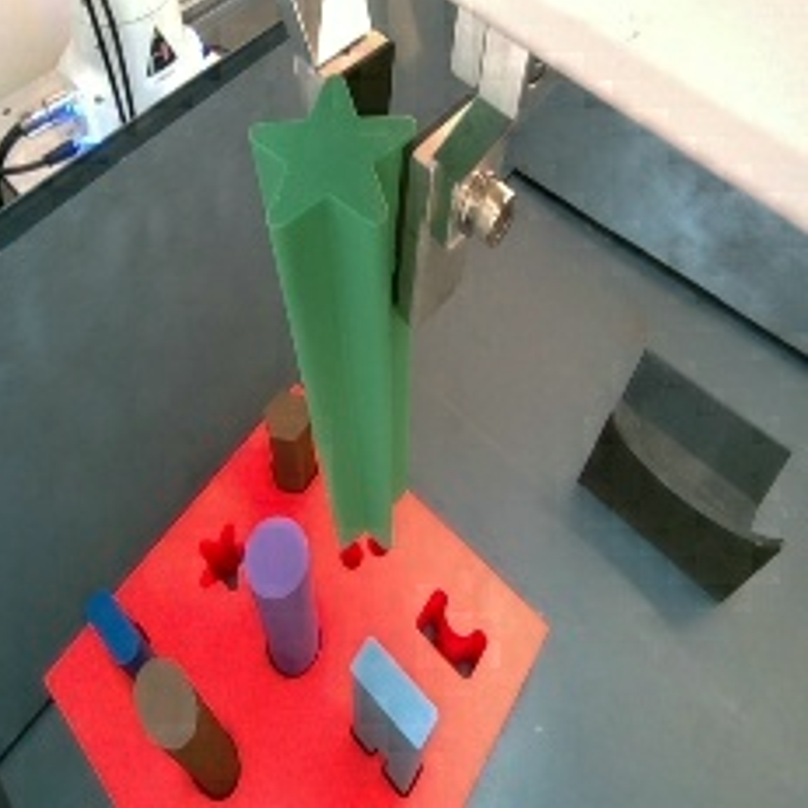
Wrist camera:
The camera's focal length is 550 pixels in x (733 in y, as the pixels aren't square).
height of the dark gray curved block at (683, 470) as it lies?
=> 2.5 in
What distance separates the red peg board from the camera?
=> 12.8 in
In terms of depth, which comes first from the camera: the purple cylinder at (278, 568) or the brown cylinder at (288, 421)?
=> The purple cylinder
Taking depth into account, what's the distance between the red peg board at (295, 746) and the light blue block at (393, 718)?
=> 4.5 in
